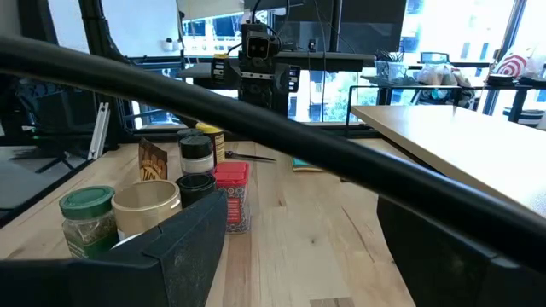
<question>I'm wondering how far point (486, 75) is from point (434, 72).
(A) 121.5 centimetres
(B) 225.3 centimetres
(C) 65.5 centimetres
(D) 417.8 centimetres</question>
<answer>(C)</answer>
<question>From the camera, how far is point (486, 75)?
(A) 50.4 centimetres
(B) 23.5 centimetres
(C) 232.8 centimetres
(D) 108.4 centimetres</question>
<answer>(C)</answer>
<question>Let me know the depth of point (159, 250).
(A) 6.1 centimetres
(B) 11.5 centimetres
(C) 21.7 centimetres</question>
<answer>(A)</answer>
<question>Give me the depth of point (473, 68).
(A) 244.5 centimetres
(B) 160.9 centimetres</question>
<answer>(A)</answer>
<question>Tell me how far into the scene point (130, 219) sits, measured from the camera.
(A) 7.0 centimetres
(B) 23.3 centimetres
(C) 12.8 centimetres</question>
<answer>(B)</answer>
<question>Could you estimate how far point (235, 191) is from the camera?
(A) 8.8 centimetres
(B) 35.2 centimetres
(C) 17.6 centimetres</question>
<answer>(B)</answer>
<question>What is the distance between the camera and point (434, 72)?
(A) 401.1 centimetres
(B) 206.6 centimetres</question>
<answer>(B)</answer>
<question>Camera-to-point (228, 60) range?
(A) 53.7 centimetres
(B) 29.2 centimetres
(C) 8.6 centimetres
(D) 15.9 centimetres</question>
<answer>(A)</answer>
